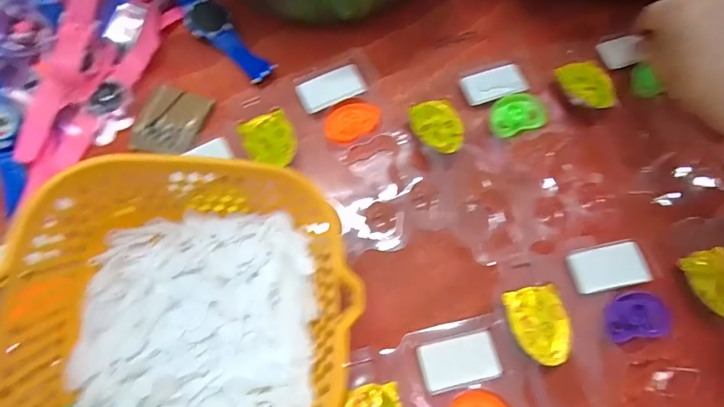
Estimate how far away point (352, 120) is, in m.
0.337
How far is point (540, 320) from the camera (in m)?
0.278
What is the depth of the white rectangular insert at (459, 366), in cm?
28.2
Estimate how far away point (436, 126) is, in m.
0.327
